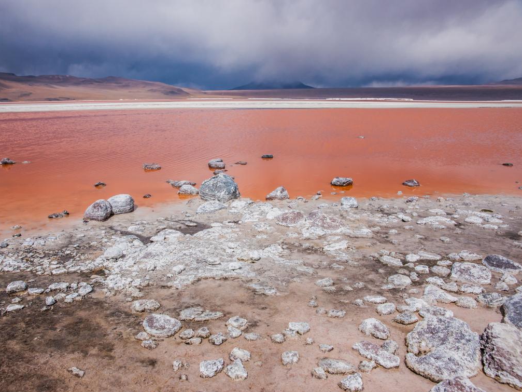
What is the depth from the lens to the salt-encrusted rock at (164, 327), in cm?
300.6
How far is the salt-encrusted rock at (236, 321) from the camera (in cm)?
304.5
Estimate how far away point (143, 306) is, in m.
3.332
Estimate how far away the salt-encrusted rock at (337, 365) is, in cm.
249.0
